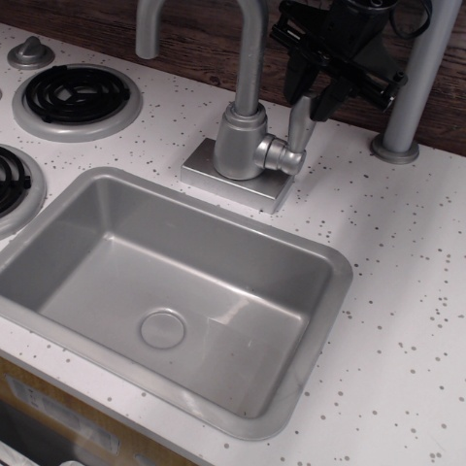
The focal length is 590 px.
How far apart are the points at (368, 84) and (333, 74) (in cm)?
2.6
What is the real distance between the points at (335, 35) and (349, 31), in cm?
1.2
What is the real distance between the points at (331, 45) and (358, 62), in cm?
2.2
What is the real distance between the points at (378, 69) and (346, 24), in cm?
3.9
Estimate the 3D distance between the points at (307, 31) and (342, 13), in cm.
3.4
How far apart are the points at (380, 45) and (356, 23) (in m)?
0.041
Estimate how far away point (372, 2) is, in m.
0.358
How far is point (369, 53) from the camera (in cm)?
40.3
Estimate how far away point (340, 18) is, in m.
0.383
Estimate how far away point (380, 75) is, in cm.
39.4
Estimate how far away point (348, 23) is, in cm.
38.1
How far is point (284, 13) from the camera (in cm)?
41.6
